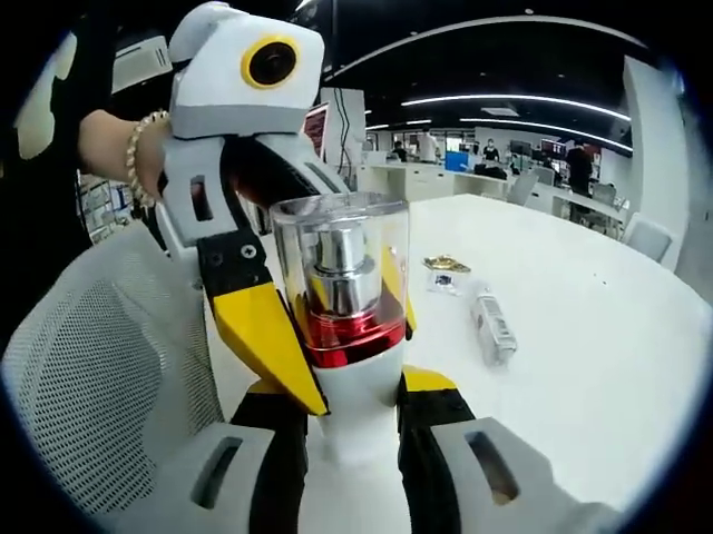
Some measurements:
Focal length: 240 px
**As seen in the photo, which lies farther from the camera: the bottle at pixel [343, 283] or the spot at pixel [486, 112]?**
The spot at pixel [486, 112] is deeper.

**Between the spot at pixel [381, 381] and the spot at pixel [275, 145], what's closest to the camera?**
That's the spot at pixel [381, 381].

**Estimate how far from the lens the spot at pixel [298, 263] is. I need it in inches.**
2.7 inches, roughly.

**Depth check: is the spot at pixel [390, 108] in front of the spot at pixel [250, 135] from the camera's point of view?**
no

**Distance of the spot at pixel [381, 381] relative to the spot at pixel [486, 112] (inches)?**
About 270.8 inches.

**Find the distance between the spot at pixel [545, 316] and the camera. I need it in inches.**
I'd estimate 9.3 inches.

**How far does the spot at pixel [275, 145] sit from the spot at pixel [545, 316] (inches)?**
Roughly 13.9 inches in a straight line.

**Find the distance between the spot at pixel [298, 263] and the bottle at pixel [343, 283]. I need it in inches.**
Best guess: 0.6 inches.

